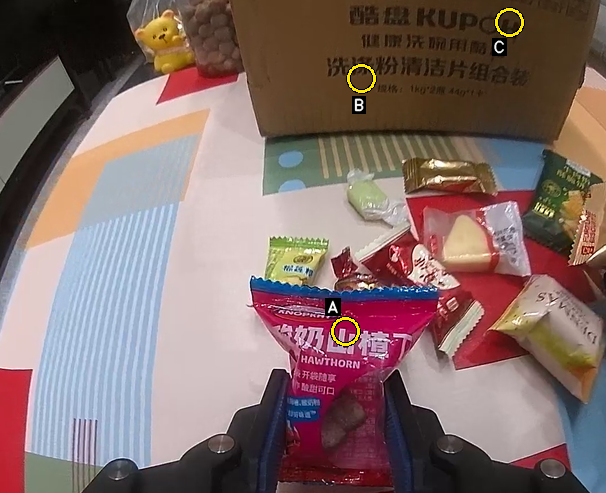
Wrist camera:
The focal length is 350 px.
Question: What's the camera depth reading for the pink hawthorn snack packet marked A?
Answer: 3.7 in

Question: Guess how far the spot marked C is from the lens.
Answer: 5.9 in

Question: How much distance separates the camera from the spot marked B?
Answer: 7.8 in

